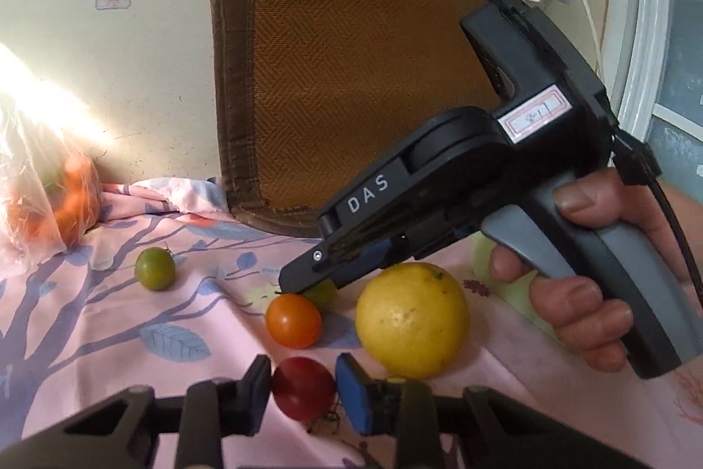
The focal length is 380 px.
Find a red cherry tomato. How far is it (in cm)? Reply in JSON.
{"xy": [303, 390], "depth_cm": 13.6}
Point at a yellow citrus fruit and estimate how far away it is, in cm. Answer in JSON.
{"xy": [412, 321], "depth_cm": 17.6}
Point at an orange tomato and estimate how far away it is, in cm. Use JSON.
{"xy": [294, 321], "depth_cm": 19.9}
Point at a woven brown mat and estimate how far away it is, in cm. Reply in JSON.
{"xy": [351, 81], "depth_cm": 35.0}
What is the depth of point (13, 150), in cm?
18.8
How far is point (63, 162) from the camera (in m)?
0.29
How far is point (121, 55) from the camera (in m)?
0.27
